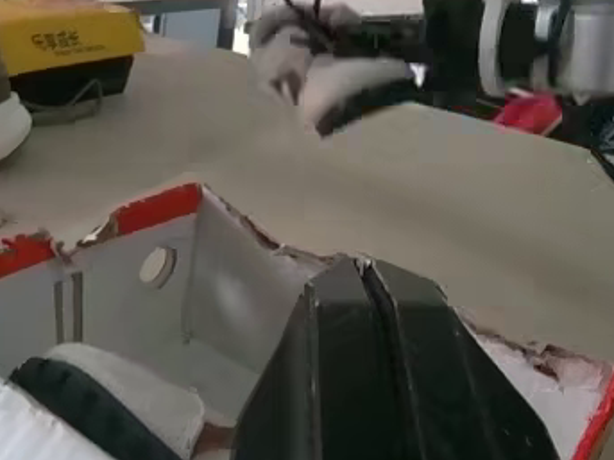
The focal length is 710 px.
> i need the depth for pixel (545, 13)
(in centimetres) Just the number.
39.6
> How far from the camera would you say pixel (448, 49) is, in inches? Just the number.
16.8
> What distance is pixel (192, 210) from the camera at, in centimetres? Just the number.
29.9
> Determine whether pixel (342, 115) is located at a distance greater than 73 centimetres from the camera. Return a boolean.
False
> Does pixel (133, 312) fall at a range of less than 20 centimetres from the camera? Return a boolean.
False
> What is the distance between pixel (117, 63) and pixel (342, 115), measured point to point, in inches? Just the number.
11.1
